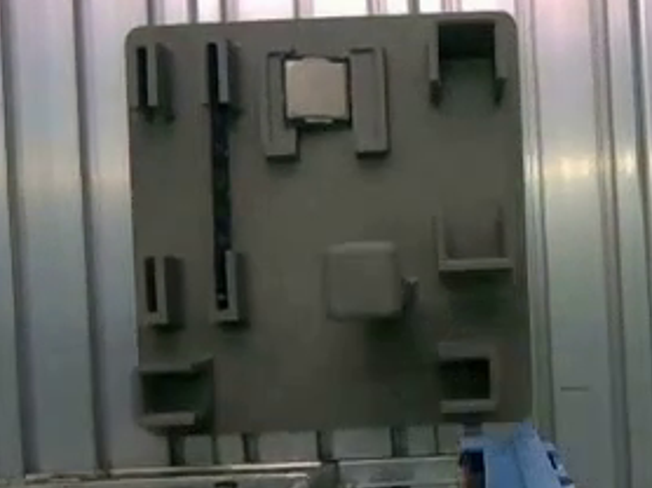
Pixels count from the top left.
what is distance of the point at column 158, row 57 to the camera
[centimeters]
From the viewpoint of this photo, the point at column 158, row 57 is 51.1cm away.
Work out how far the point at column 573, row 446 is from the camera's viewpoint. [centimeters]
Along the camera's viewing axis, the point at column 573, row 446 is 48.1cm out.
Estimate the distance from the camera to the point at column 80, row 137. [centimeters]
The range from the camera to the point at column 80, row 137 is 53.6cm.
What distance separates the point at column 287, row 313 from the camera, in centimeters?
From where the picture was taken, the point at column 287, row 313 is about 50.2cm away.
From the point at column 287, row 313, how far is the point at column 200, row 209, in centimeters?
The distance of the point at column 287, row 313 from the point at column 200, row 209 is about 7.1cm.
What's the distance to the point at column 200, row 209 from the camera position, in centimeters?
The point at column 200, row 209 has a depth from the camera of 51.4cm.
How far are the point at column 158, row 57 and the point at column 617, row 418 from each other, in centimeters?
In the real scene, the point at column 158, row 57 and the point at column 617, row 418 are separated by 30.8cm, point to point.
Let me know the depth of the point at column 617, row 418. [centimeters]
The camera sees the point at column 617, row 418 at a depth of 48.2cm.
